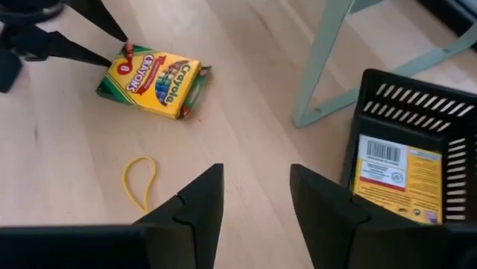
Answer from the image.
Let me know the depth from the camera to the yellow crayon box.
26.9 cm
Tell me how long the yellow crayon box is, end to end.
10.7 cm
